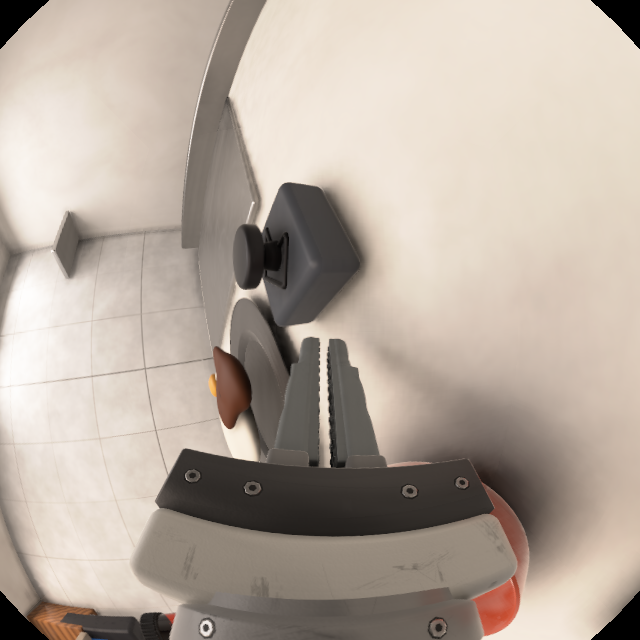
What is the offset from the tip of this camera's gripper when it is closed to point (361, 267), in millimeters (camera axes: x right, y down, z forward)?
(27, -56, 4)

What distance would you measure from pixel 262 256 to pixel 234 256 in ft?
0.135

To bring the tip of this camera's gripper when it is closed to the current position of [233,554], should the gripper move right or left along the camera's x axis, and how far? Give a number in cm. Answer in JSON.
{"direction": "left", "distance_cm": 1.8}

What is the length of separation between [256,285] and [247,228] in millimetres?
41

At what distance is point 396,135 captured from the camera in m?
0.122

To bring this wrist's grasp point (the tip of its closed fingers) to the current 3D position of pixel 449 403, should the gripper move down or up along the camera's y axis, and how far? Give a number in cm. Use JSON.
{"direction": "down", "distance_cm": 2.6}

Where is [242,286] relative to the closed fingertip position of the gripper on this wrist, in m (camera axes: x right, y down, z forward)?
(-0.059, -0.044, 0.010)

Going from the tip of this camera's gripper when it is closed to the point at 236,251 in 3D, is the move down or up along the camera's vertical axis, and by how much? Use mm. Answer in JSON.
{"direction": "up", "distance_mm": 72}

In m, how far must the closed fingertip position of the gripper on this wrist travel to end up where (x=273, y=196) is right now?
0.220

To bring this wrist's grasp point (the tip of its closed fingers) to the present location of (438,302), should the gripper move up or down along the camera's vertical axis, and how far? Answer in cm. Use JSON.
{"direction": "up", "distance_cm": 2.9}

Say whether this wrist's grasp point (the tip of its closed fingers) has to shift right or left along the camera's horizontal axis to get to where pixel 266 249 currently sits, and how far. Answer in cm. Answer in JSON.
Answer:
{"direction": "left", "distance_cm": 4.2}

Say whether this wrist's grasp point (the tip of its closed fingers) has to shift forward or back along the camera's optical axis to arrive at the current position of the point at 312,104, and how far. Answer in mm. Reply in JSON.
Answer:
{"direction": "forward", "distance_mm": 22}

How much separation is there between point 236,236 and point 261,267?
0.040 metres

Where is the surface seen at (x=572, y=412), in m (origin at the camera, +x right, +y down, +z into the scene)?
(0.105, 0.039, 0.062)

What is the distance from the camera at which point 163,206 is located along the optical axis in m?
1.216

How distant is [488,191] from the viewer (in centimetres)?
8.7

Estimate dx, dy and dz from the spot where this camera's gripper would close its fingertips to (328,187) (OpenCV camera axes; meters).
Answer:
(0.005, -0.129, 0.022)

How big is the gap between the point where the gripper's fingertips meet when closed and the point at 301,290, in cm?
4.2

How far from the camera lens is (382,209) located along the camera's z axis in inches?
5.73

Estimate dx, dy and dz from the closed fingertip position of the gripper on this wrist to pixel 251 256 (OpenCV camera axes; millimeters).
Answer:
(-47, -61, -9)
